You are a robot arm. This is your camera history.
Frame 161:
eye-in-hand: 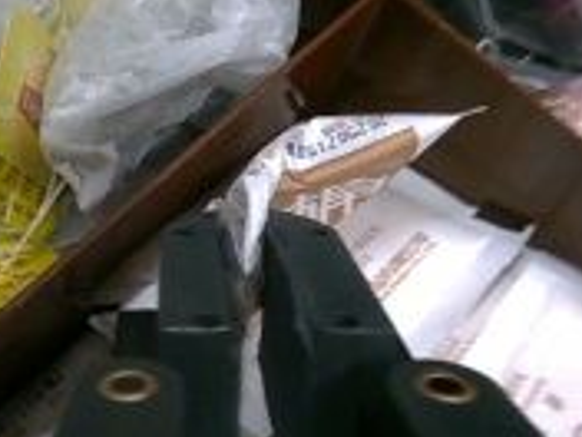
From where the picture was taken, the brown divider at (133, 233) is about 10.7 cm away.
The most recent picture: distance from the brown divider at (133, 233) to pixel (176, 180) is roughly 1.2 cm
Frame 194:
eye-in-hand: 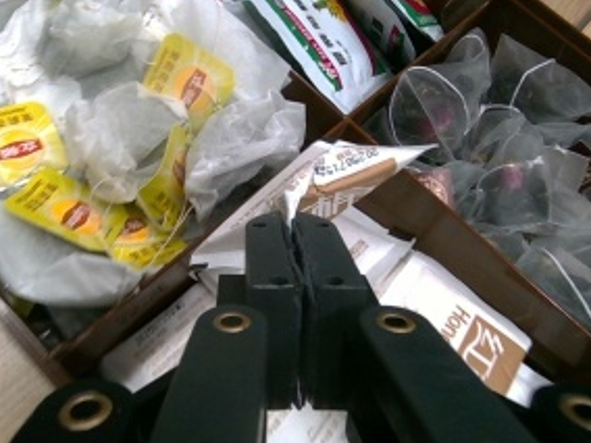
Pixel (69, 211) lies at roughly 13.3 cm from the camera.
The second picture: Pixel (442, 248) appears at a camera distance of 18.0 cm.
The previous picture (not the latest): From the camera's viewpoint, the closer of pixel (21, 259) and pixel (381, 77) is pixel (21, 259).
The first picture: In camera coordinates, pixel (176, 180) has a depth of 11.3 cm.
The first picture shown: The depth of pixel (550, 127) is 13.3 cm.
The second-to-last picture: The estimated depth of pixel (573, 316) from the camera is 13.8 cm.
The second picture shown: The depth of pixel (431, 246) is 18.2 cm.
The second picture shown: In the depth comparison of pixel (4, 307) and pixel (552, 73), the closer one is pixel (4, 307).
